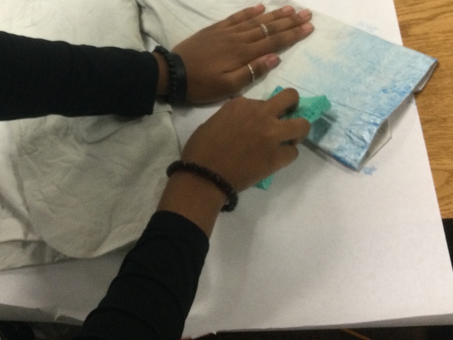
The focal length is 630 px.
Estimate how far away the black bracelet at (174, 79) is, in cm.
75.7
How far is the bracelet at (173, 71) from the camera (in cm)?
75.7
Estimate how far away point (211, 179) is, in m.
0.619
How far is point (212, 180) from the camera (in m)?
0.619
